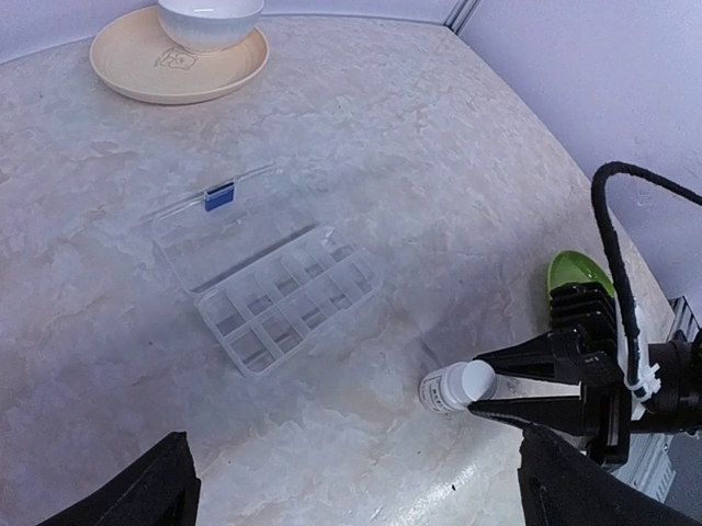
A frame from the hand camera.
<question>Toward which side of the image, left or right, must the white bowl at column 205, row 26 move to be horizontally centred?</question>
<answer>Right.</answer>
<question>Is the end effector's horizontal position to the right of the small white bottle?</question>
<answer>No.</answer>
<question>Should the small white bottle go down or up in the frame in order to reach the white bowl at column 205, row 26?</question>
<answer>Up.</answer>
